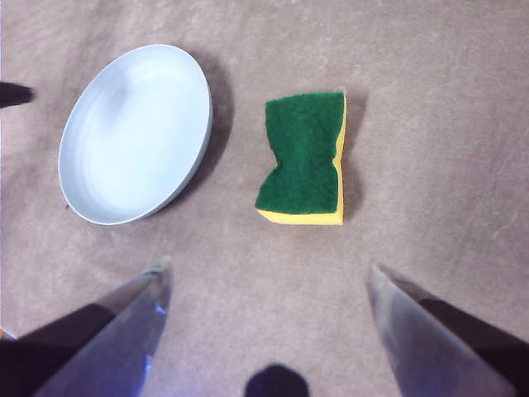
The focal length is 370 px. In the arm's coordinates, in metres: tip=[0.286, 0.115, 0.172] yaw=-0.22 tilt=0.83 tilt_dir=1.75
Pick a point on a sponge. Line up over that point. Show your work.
Sponge: at (302, 193)
Going straight down, the gripper lands at: (356, 309)
Offset right in the image ~ -0.027 m
Offset up in the image ~ 0.080 m
Image right, in the arm's axes = (cos(yaw), sin(yaw)) = (cos(-0.22), sin(-0.22)) = (0.976, -0.218)
Image up, in the arm's axes = (-sin(yaw), cos(yaw)) = (0.218, 0.976)
Move = offset right * image right + offset up * image up = -0.027 * (0.976, -0.218) + 0.080 * (0.218, 0.976) = (-0.009, 0.084) m
Target = tip + move = (0.286, 0.115) + (-0.009, 0.084) = (0.277, 0.199) m
Length of the move = sqrt((-0.009)**2 + 0.084**2) = 0.084 m
Lined up before the move (within 0.02 m)? 0.084 >= 0.02, so no
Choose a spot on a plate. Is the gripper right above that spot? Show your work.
Plate: at (135, 140)
Going straight down, the gripper lands at: (356, 309)
Offset right in the image ~ -0.226 m
Offset up in the image ~ 0.183 m
Image right, in the arm's axes = (cos(yaw), sin(yaw)) = (cos(-0.22), sin(-0.22)) = (0.976, -0.218)
Image up, in the arm's axes = (-sin(yaw), cos(yaw)) = (0.218, 0.976)
Move = offset right * image right + offset up * image up = -0.226 * (0.976, -0.218) + 0.183 * (0.218, 0.976) = (-0.181, 0.228) m
Target = tip + move = (0.286, 0.115) + (-0.181, 0.228) = (0.105, 0.343) m
Length of the move = sqrt((-0.181)**2 + 0.228**2) = 0.291 m
Lined up (within 0.02 m)? 0.291 >= 0.02, so no
